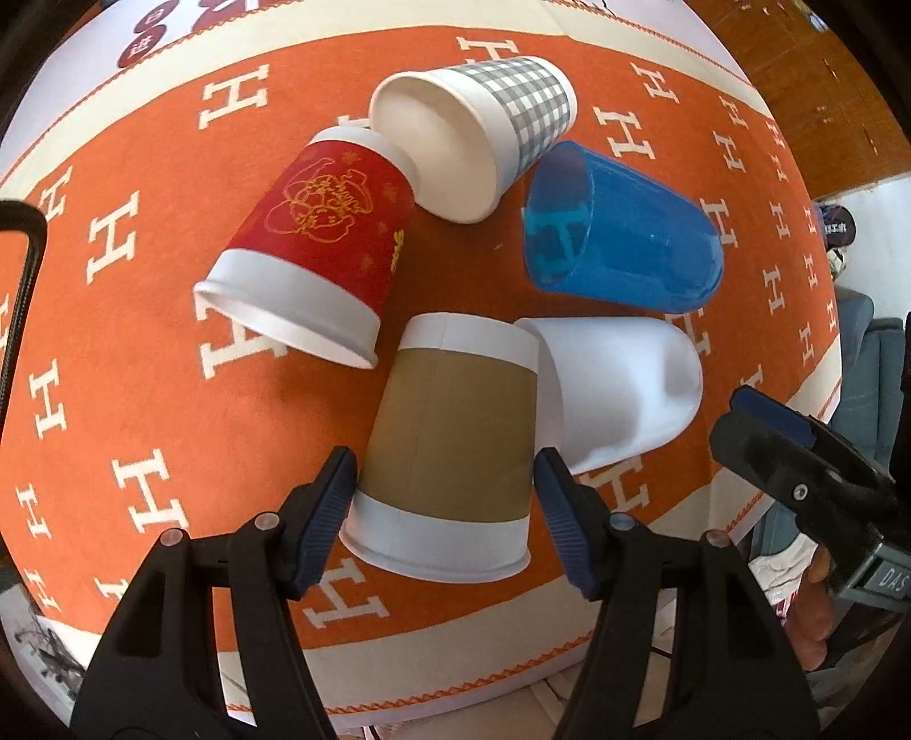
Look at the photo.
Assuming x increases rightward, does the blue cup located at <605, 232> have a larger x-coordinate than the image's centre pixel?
yes
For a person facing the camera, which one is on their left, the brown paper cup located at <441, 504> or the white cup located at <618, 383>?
the white cup
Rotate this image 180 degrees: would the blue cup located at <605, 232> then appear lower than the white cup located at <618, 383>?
yes
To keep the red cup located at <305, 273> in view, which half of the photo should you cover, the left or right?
right
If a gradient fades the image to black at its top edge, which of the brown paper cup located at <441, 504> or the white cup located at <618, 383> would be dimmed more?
the white cup
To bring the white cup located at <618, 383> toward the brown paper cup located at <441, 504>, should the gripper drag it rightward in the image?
no
